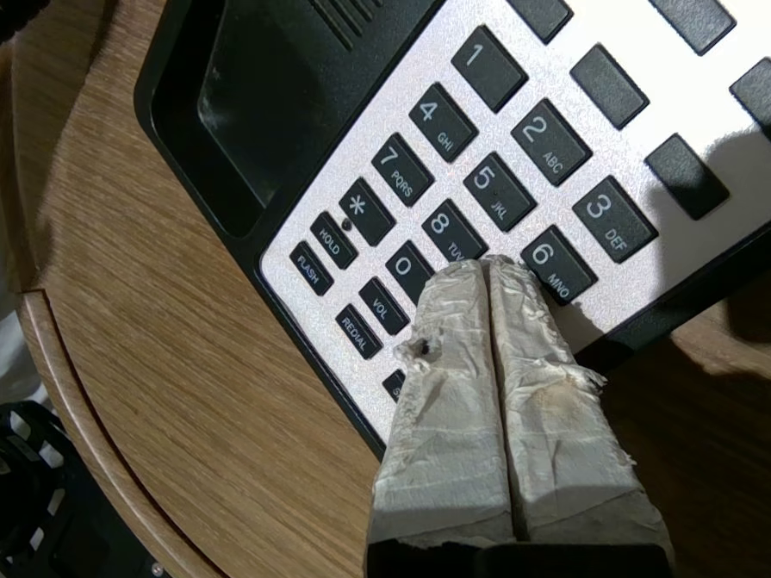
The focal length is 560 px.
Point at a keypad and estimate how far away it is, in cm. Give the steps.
Pixel: (537, 146)
Edge pixels: (527, 115), (574, 171)
Apparent span = sqrt((574 - 527)^2 + (171 - 115)^2) = 73 px
Actual span: about 1.4 cm
Depth = focal length * actual span / apparent span = 560 * 1.4 / 73 = 10.7 cm
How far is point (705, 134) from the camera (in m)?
0.09
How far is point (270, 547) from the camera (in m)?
0.22
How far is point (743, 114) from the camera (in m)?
0.09
